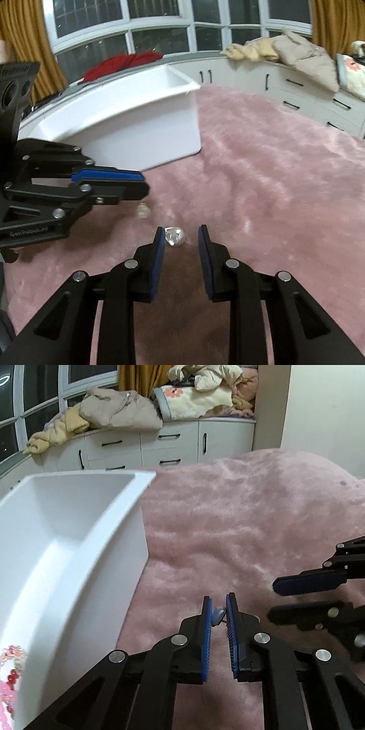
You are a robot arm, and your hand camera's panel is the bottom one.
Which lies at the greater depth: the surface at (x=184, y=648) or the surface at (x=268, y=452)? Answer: surface at (x=268, y=452)
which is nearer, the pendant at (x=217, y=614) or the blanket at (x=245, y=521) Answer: pendant
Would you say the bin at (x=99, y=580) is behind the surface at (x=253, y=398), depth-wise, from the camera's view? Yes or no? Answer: No
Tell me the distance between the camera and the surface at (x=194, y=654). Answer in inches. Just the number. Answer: 2.9
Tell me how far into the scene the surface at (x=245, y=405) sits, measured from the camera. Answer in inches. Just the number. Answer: 40.6
